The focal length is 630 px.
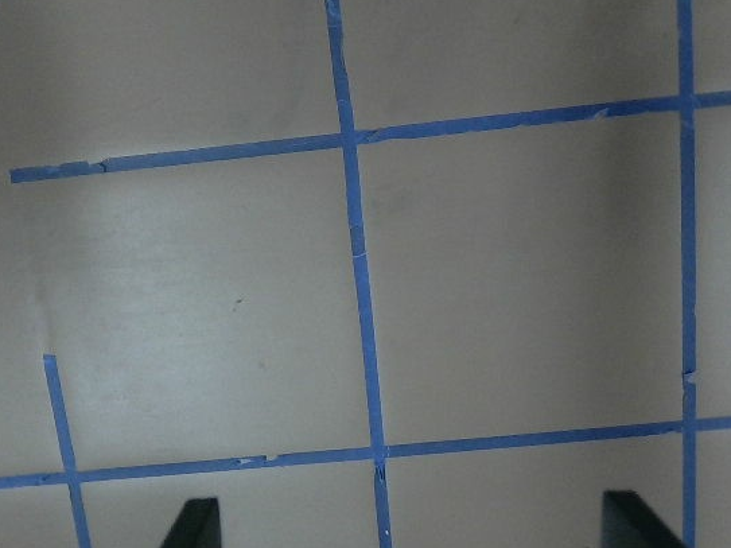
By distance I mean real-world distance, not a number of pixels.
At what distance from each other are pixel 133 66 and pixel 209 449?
29.2 cm

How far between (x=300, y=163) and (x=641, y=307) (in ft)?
0.90

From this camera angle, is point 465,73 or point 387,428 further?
point 387,428

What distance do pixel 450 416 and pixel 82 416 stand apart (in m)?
0.29

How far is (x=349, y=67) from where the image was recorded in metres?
0.44

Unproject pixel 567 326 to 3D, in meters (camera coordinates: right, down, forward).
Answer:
(0.151, 0.039, 0.469)

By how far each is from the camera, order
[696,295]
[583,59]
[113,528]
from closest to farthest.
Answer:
1. [583,59]
2. [696,295]
3. [113,528]

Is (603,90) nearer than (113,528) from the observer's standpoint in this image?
Yes

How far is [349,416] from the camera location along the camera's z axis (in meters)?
0.48

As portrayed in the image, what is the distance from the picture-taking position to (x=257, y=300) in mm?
469

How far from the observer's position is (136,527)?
19.84 inches

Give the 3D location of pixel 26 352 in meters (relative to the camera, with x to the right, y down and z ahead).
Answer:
(-0.262, 0.060, 0.478)

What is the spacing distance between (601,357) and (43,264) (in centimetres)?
42.5

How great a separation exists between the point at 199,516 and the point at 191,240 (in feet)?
1.15

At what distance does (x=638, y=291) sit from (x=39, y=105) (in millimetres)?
456

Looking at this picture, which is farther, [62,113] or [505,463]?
[505,463]

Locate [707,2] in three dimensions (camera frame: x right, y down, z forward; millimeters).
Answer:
(232, -185, 427)

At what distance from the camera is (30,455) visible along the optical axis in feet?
1.62

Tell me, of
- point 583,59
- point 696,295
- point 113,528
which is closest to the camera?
point 583,59

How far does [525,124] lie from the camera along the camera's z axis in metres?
0.44

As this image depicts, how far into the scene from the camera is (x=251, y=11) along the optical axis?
433mm

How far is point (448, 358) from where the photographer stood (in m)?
0.47

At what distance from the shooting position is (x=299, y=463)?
1.617 feet
